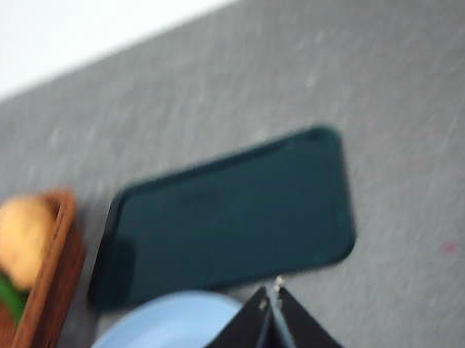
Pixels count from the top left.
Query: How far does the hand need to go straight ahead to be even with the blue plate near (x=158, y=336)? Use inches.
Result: 8.4
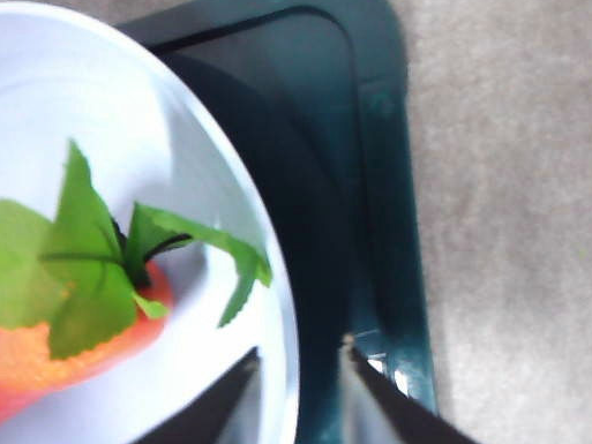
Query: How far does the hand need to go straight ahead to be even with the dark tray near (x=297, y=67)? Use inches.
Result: 1.9
